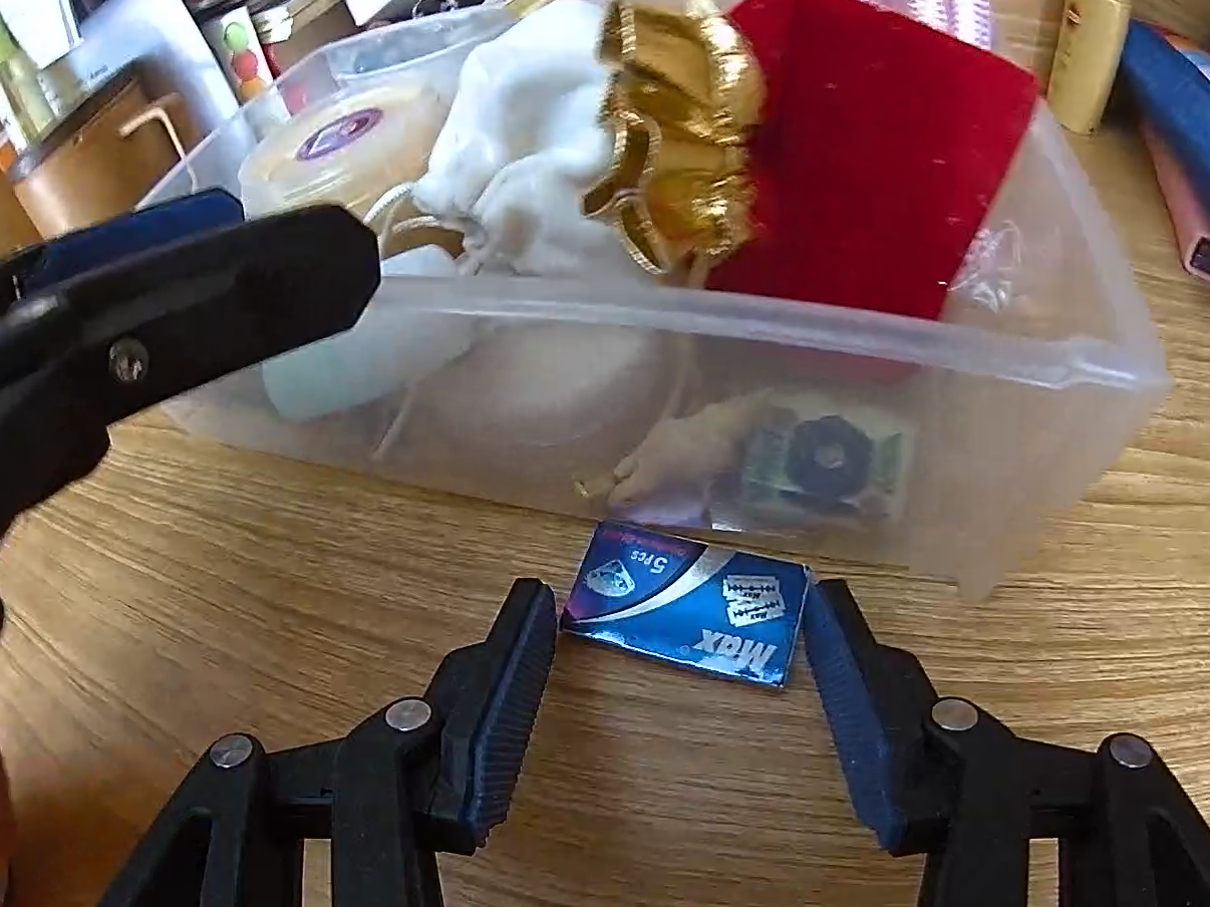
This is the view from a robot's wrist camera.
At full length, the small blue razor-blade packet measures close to 4.8 cm.
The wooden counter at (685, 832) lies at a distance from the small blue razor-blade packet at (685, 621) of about 4.3 cm.
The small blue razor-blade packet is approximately 2.7 cm in width.
